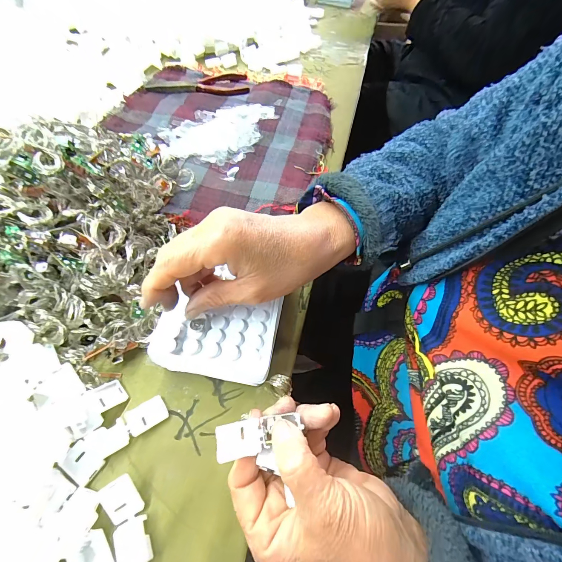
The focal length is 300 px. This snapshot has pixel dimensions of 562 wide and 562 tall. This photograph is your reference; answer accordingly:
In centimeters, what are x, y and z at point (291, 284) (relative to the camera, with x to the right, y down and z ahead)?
(0.7, 0.3, 21.0)

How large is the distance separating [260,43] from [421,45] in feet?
1.408

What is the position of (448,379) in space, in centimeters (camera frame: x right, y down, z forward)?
(12.8, 7.5, 22.7)

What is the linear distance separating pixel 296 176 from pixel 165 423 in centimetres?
29.8

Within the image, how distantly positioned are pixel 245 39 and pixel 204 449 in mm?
695

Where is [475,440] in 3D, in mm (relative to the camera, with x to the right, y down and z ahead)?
(131, 108, 201)

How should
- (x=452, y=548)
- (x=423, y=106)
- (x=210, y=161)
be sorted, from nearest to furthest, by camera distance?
(x=452, y=548) < (x=210, y=161) < (x=423, y=106)

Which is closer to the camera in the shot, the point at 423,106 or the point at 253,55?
the point at 253,55

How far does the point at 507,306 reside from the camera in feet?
0.636

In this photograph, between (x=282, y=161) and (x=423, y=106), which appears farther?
(x=423, y=106)

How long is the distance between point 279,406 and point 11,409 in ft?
0.653

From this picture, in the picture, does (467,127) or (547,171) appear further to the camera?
(467,127)

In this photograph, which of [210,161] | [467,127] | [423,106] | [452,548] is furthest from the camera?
[423,106]

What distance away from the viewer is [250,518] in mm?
176

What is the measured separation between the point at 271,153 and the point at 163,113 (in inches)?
6.97

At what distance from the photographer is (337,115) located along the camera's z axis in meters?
0.474

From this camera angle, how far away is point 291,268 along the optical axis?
0.668ft

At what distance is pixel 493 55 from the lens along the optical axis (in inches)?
23.73

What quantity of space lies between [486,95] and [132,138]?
0.370 meters

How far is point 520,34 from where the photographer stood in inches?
22.27

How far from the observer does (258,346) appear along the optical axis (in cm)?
23.7

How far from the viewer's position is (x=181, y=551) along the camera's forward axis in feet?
0.642

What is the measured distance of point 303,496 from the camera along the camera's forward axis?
0.157 metres
